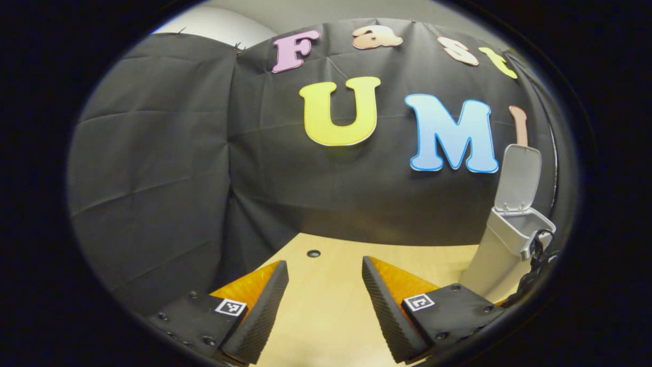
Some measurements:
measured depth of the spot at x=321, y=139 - 686mm
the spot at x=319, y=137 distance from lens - 687mm
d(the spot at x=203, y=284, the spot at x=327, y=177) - 1023mm
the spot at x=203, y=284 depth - 648mm
